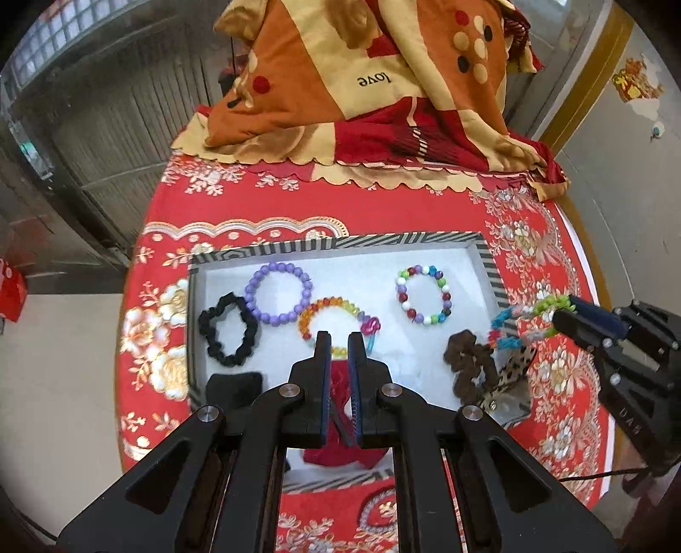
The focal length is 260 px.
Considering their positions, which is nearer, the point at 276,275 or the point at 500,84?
the point at 276,275

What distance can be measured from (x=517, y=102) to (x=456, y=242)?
24.13 inches

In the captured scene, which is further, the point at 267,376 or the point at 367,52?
the point at 367,52

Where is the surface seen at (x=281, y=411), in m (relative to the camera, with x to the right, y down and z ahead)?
(-0.016, 0.039, 0.068)

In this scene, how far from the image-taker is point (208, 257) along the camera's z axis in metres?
0.241

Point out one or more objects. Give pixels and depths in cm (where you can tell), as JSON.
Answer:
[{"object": "black scrunchie", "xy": [230, 329], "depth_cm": 24.2}, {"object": "purple bead bracelet", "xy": [279, 293]}, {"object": "orange-rainbow bracelet", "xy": [332, 317]}, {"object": "striped-rim tray", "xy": [487, 259], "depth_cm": 27.6}, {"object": "brown scrunchie", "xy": [470, 365], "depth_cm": 23.1}, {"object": "multicolour bead bracelet", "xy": [423, 293]}]

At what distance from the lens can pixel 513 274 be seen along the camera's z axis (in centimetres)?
31.3

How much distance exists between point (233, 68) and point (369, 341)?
0.606 meters

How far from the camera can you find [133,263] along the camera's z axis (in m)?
0.243

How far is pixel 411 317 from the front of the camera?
263 mm

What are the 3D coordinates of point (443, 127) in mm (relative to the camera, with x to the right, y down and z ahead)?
(185, -263, 378)

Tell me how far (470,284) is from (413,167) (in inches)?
7.70

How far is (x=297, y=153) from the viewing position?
1.099ft

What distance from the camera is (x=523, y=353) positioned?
0.210 m

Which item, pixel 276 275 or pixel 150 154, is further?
pixel 150 154

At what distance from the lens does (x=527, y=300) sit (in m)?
0.298

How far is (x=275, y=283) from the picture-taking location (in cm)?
26.6

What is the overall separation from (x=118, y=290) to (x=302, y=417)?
1452mm
